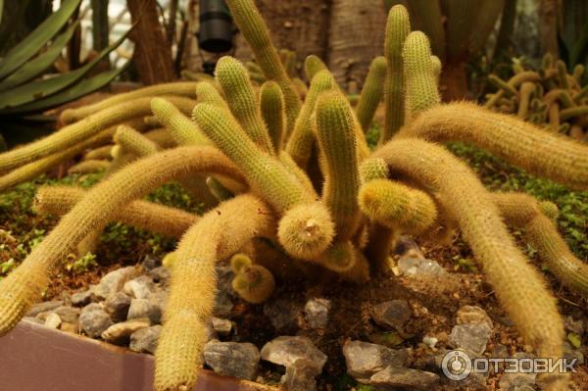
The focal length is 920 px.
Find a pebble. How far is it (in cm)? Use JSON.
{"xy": [293, 352], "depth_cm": 91.9}
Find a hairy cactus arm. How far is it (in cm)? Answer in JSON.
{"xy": [483, 239], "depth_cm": 75.1}
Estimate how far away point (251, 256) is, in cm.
101.9
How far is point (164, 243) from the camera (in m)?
1.228
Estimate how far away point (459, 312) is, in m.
0.981
